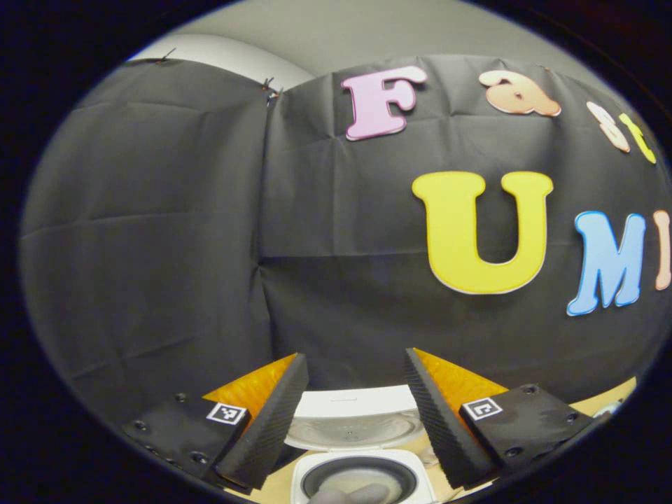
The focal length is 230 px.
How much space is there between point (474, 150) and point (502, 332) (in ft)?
1.744

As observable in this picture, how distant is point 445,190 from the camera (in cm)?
46.5

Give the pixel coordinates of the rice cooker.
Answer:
[357, 470]

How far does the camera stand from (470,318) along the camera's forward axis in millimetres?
457

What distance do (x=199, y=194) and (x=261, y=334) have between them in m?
0.569

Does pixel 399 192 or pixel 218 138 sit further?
pixel 218 138

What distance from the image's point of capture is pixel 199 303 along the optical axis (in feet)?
1.848

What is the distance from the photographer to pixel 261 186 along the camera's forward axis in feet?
2.503

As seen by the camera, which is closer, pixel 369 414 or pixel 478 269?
pixel 369 414

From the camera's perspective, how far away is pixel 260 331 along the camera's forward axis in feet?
2.333

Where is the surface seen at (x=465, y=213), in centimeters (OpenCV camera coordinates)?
(29.6, -10.3, 44.6)

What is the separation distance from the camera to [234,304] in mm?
656

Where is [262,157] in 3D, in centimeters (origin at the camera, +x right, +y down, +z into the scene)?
(-29.2, -42.1, 77.4)

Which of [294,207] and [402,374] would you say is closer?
[402,374]

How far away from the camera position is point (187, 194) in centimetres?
55.0

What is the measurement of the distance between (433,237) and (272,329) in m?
0.646

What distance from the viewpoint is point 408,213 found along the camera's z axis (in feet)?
1.712

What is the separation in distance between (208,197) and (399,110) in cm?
66.4
